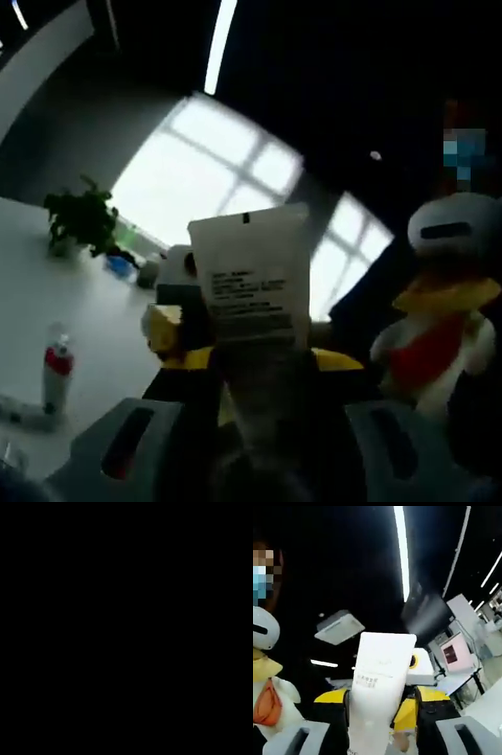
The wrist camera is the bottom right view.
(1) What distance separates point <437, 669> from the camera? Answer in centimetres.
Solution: 144.5cm
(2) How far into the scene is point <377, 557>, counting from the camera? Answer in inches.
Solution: 83.8in
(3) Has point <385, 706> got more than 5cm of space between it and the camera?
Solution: yes
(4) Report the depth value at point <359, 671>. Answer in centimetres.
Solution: 11.7cm
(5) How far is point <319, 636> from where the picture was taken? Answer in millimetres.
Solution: 2900mm
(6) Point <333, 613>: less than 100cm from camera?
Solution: no
